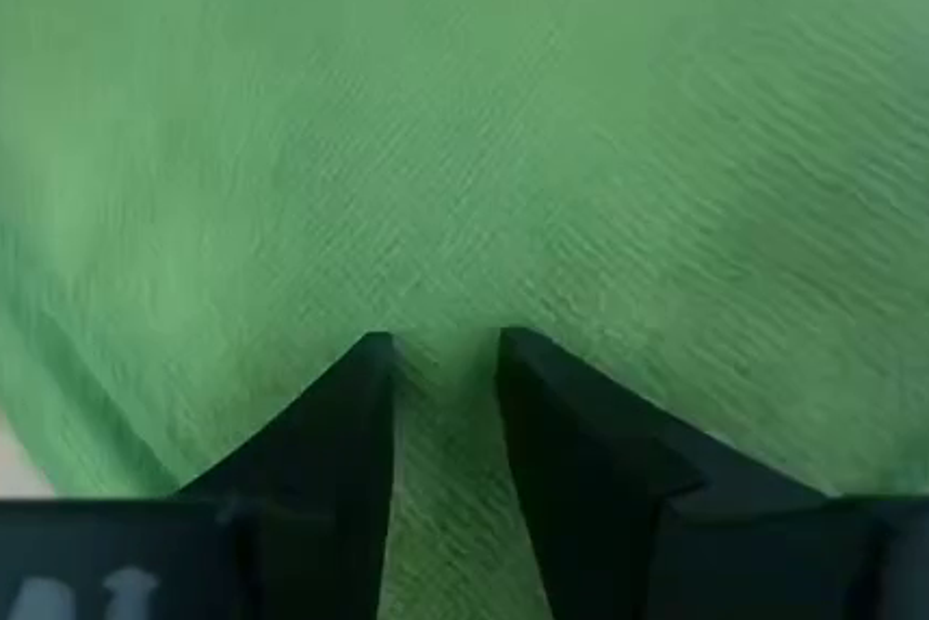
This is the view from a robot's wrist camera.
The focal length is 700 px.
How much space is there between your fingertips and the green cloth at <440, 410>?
0.7cm
